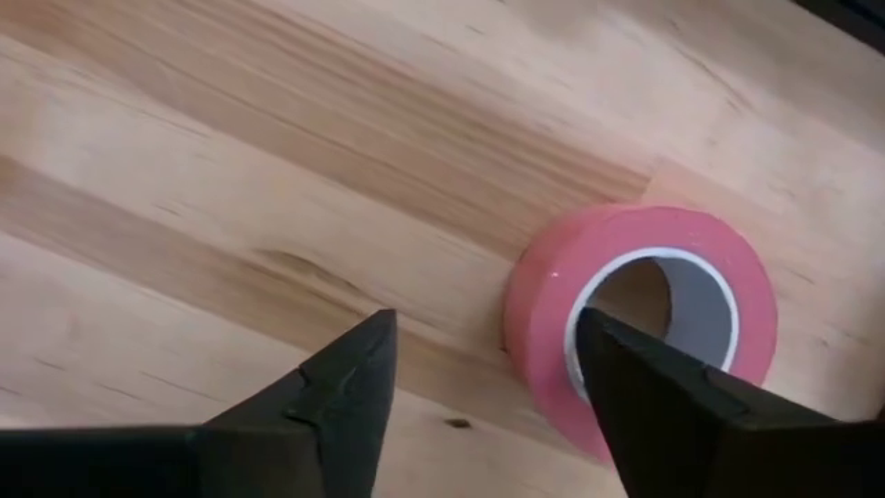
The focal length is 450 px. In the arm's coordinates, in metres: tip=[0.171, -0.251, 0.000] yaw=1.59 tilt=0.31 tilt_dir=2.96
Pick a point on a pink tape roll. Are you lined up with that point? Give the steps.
Pink tape roll: at (723, 311)
Going straight down, the gripper lands at: (488, 316)
Offset right in the image: about 0.054 m
Offset up in the image: about 0.004 m
Image right, in the arm's axes = (cos(yaw), sin(yaw)) = (cos(1.59), sin(1.59)) = (-0.019, 1.000)
Image up, in the arm's axes = (-sin(yaw), cos(yaw)) = (-1.000, -0.019)
Move = offset right * image right + offset up * image up = 0.054 * (-0.019, 1.000) + 0.004 * (-1.000, -0.019) = (-0.005, 0.054) m
New position = tip + move = (0.171, -0.251) + (-0.005, 0.054) = (0.166, -0.197) m
Distance to move = sqrt((-0.005)^2 + 0.054^2) = 0.054 m
Lined up (within 0.02 m)? 0.054 >= 0.02, so no
